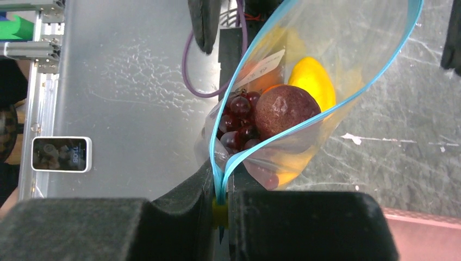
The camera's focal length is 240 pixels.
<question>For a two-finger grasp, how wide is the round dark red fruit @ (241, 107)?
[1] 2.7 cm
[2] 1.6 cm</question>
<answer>2</answer>
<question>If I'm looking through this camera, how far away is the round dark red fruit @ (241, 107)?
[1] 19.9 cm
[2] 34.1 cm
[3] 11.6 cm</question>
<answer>1</answer>
